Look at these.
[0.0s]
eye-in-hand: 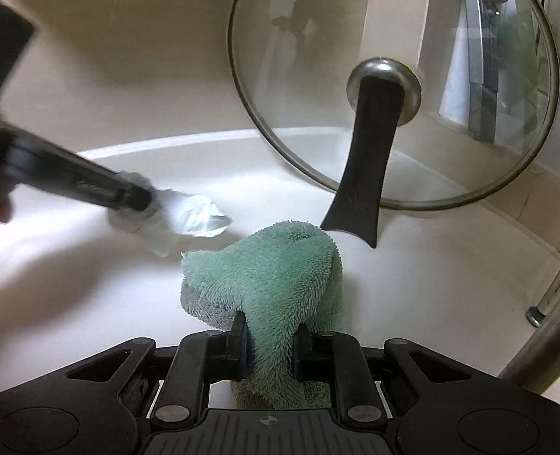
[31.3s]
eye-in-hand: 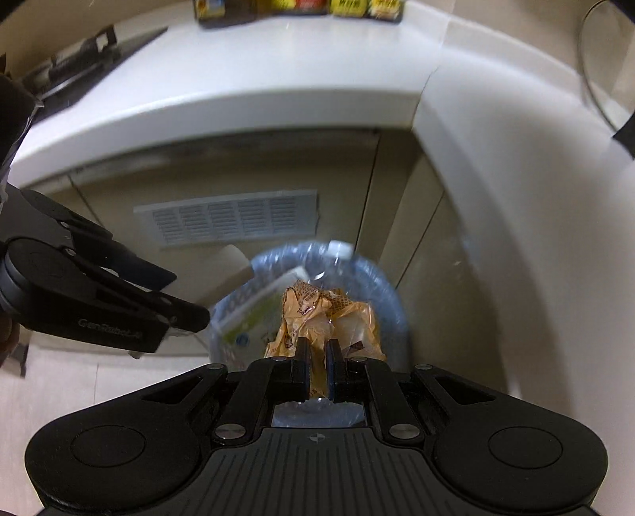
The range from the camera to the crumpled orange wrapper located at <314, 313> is 5.5 in.
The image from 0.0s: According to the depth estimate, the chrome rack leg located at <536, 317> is 8.8 in from the camera.
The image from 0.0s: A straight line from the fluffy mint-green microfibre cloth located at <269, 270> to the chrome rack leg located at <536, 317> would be 10.6 in long.
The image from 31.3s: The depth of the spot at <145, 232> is 13.1 in.
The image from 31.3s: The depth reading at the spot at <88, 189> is 10.2 in.
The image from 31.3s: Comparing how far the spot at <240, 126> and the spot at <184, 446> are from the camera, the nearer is the spot at <184, 446>.
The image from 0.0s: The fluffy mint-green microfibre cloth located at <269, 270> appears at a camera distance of 4.8 in.
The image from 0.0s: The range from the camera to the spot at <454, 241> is 12.5 in.
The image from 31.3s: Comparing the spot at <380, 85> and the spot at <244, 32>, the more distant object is the spot at <244, 32>.
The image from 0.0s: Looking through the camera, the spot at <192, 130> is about 14.2 in away.
